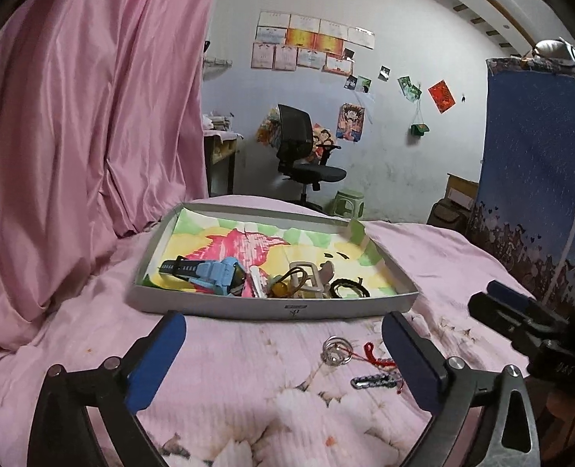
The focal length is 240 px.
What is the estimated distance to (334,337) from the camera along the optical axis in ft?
0.739

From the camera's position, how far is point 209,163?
0.997m

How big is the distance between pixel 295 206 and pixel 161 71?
89.4cm

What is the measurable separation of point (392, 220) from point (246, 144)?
172.3cm

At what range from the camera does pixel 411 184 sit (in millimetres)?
2318

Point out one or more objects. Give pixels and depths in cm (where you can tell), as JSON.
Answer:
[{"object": "white hair clip", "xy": [257, 281], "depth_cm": 28.4}, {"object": "pink curtain", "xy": [87, 130]}, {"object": "blue watch", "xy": [211, 272], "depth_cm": 21.5}, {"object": "black hair tie", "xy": [351, 285]}, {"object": "dark blue hanging", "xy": [536, 177]}, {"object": "red cord bracelet", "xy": [369, 353]}]

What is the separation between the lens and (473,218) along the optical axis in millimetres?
1187

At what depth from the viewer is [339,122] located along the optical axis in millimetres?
2034

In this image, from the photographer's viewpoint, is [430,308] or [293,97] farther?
[293,97]

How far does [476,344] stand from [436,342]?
79 mm

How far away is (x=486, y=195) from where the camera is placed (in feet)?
3.487

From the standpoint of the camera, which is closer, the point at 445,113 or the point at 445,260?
the point at 445,260

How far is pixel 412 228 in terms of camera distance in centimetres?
66.6

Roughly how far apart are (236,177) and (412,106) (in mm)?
1956

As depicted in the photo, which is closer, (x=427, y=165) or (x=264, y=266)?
(x=264, y=266)

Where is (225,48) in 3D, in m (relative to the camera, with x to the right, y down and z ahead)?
(-0.553, -1.708, 1.644)

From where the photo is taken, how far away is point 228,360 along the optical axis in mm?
168

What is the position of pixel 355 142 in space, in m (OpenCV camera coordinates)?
(0.649, -0.876, 2.120)
